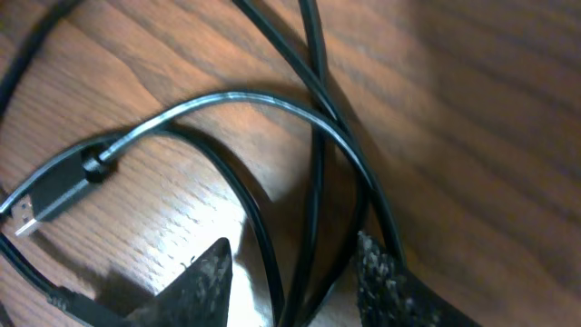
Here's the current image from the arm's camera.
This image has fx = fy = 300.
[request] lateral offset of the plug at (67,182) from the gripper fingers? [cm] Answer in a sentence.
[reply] Laterally, the plug at (67,182) lies away from the gripper tips by 8.2 centimeters left.
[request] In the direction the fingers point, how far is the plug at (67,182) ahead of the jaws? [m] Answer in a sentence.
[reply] Only counting the approach direction, the plug at (67,182) is forward of the fingertip plane by 0.023 meters.
